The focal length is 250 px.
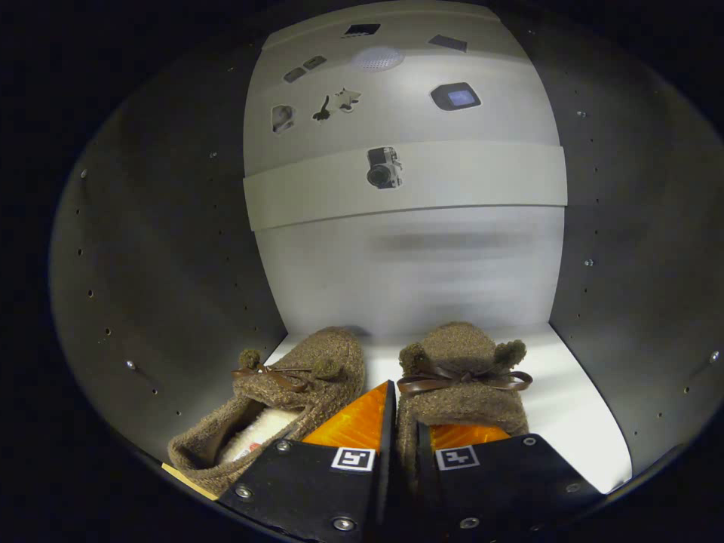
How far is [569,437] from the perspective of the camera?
0.087 metres

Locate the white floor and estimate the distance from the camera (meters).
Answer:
[573, 408], 0.112 meters

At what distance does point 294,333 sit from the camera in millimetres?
316

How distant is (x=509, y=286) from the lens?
0.722ft

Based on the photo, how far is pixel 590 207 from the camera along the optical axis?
13.2 cm

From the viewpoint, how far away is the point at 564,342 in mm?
187

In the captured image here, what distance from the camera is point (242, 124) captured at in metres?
0.218

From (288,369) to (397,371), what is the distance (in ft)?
0.370

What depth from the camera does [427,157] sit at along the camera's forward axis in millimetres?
194

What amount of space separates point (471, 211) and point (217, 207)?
24.6cm

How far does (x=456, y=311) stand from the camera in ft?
0.802

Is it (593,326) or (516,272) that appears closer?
(593,326)

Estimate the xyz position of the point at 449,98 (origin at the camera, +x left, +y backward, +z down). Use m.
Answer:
(-0.071, -0.168, -0.192)

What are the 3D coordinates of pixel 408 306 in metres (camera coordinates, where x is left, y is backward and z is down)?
(-0.048, -0.255, 0.042)

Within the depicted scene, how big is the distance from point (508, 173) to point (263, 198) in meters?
0.246

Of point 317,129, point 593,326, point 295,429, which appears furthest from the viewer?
point 317,129

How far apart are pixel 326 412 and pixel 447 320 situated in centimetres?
17.5

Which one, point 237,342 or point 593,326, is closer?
point 593,326

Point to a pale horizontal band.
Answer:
(476,185)
